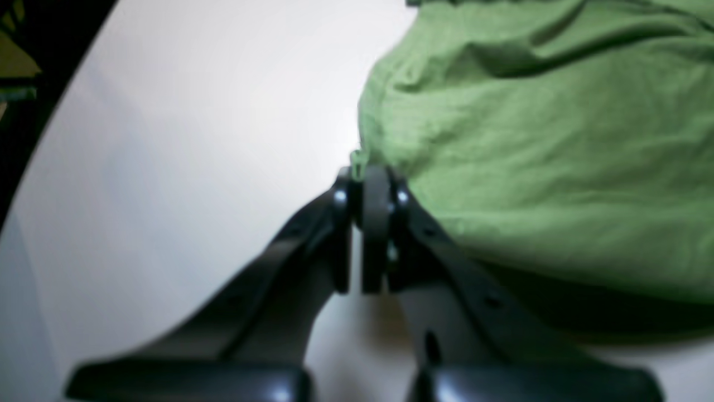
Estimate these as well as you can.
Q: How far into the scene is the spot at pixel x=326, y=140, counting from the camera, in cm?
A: 26.6 cm
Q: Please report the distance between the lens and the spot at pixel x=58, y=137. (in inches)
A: 11.9 in
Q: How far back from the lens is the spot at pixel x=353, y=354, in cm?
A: 20.6 cm
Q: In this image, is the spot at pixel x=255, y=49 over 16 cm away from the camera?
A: yes
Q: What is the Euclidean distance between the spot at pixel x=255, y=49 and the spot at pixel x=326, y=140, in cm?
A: 14.1 cm
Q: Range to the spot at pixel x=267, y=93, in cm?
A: 29.1 cm
